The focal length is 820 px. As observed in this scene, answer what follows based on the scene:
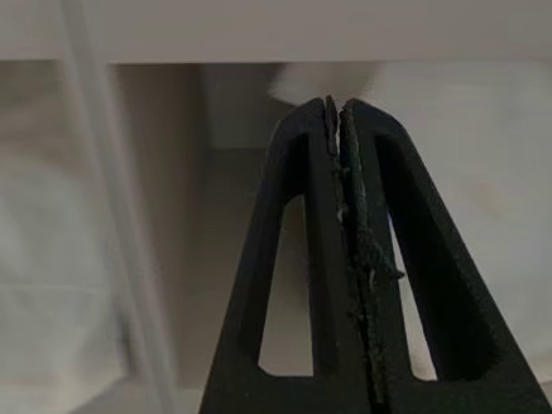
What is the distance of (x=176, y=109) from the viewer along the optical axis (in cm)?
76.4

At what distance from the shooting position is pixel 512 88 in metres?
0.647

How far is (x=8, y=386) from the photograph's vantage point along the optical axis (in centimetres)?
79.8

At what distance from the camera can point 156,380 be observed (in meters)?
0.783

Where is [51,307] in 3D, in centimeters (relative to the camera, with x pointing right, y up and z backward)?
(-21.4, -9.4, -78.5)

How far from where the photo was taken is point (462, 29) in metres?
0.484

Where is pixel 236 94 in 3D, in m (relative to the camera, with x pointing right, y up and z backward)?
(-0.046, 0.136, -0.972)

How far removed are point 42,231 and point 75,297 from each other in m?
0.071

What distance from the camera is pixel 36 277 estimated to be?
77.6 centimetres

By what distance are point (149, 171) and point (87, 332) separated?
0.225 meters

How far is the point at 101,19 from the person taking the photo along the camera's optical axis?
0.490m

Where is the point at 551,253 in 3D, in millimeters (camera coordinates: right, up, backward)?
(246, -40, -736)

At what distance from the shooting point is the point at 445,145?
0.679m

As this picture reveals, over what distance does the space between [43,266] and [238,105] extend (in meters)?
0.325

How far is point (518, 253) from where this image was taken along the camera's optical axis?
0.739m
